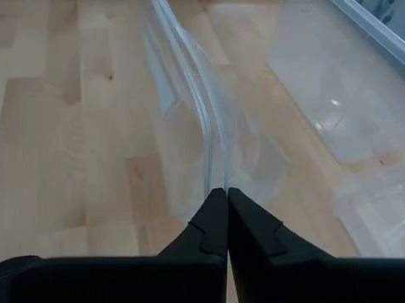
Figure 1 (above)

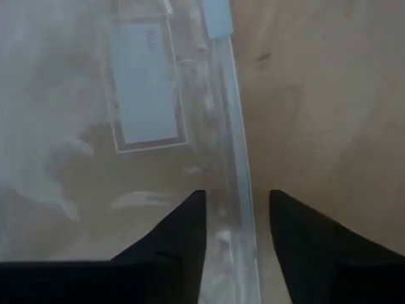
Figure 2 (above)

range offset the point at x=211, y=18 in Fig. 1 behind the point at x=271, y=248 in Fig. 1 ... 16.7 inches
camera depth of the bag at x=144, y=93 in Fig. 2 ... 4.3 inches
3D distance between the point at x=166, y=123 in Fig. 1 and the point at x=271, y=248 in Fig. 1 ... 11.1 inches
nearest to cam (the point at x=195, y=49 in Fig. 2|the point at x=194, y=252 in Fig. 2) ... the point at x=194, y=252 in Fig. 2
